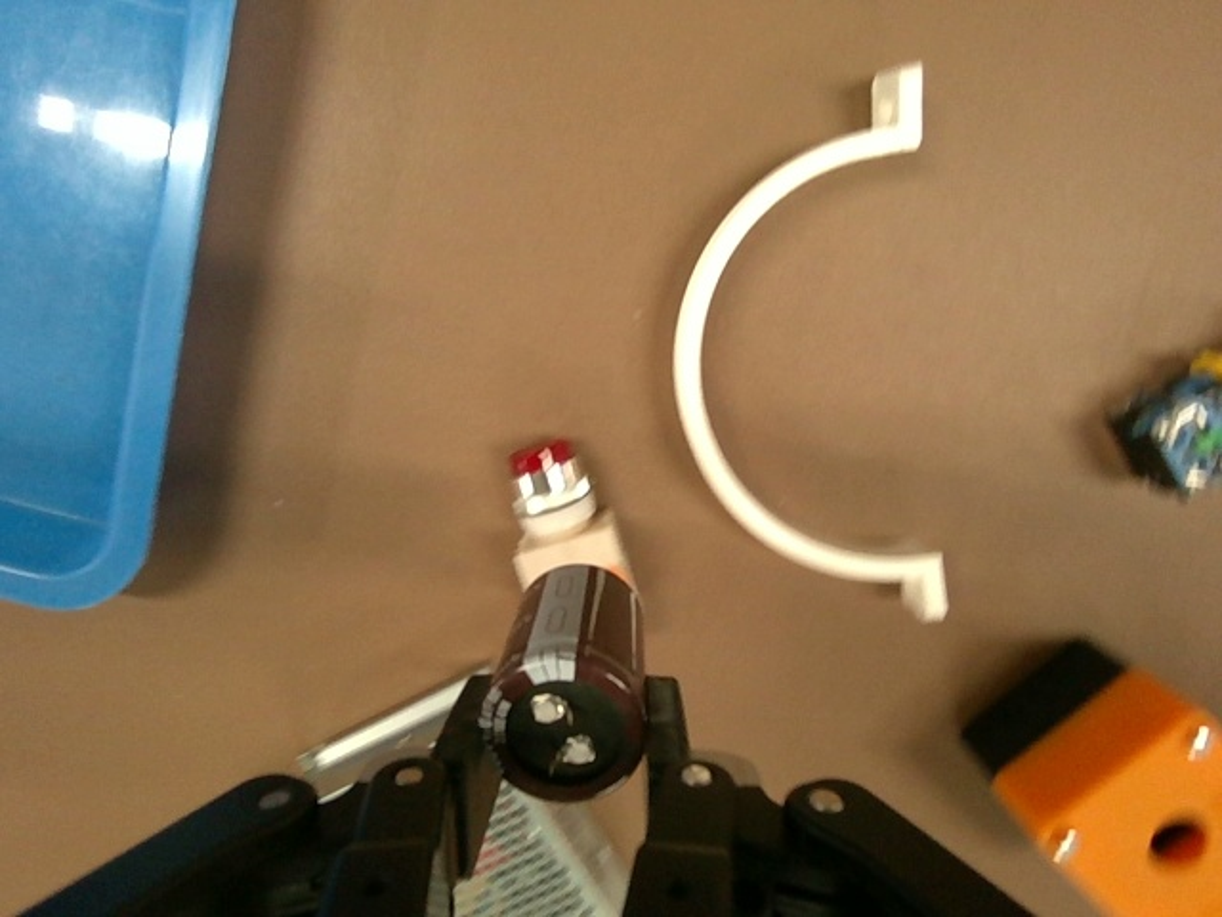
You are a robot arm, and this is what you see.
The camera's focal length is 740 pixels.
Would the indicator lamp at <550, 505> take up less of the picture if it were relocated to the capacitor at <568, 660>'s position?
a. yes
b. no
Answer:
b
Scanning the photo from top to bottom, do you reach the indicator lamp at <550, 505> before the capacitor at <568, 660>?
a. no
b. yes
Answer:
b
Pushing a blind up over this picture from the bottom, which disappears first: the capacitor at <568, 660> or the indicator lamp at <550, 505>?
a. the indicator lamp
b. the capacitor
Answer:
b
